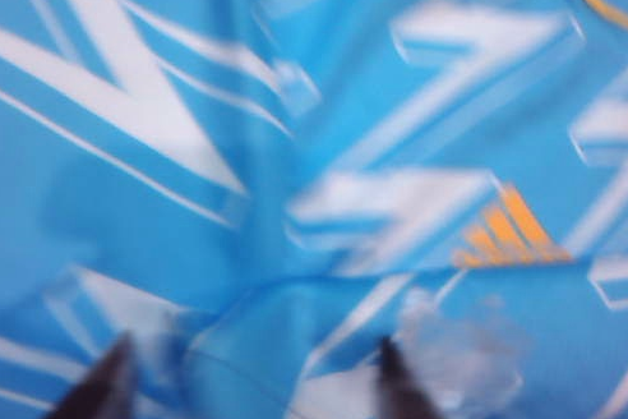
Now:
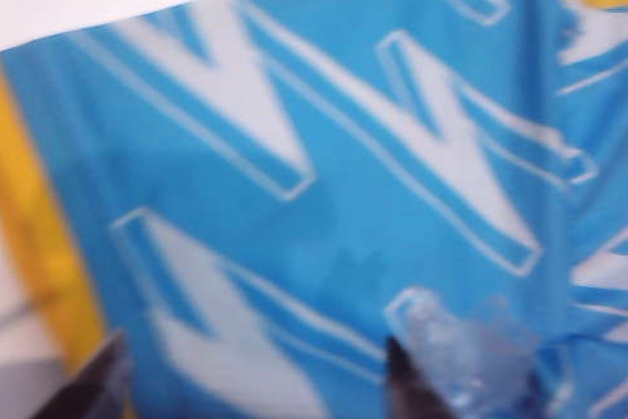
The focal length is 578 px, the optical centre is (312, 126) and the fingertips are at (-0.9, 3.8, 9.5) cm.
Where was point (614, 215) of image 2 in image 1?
[344, 135]
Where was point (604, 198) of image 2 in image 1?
[331, 118]
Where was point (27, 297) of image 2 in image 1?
out of view
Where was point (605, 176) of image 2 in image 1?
[331, 94]
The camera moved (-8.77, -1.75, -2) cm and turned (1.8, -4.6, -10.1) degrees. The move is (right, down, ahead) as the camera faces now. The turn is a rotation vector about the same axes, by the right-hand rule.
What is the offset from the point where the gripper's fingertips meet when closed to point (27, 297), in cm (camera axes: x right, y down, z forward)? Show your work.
Same point in image 1: out of view, so can't triangulate
Depth ~ 15.9 cm
Right of the camera = (x - centre x) * depth / focal length = (27 - 312) * 15.9 / 578 = -7.8 cm
Down from the camera = (y - centre y) * depth / focal length = (297 - 126) * 15.9 / 578 = 4.7 cm
From the fingertips = (right, down, depth) - fingertips = (-7.8, 4.7, 15.9) - (-0.9, 3.8, 9.5) = (-6.9, 0.9, 6.4) cm
If I closed now, would that point be between the fingertips? no
